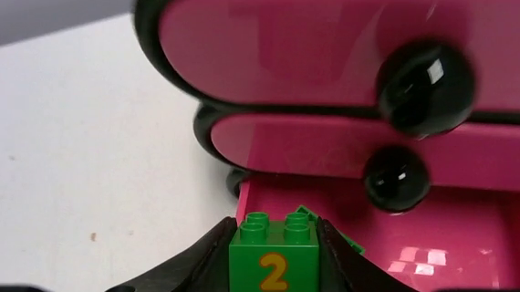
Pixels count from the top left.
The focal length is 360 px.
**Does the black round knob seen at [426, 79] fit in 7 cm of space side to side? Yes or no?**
Yes.

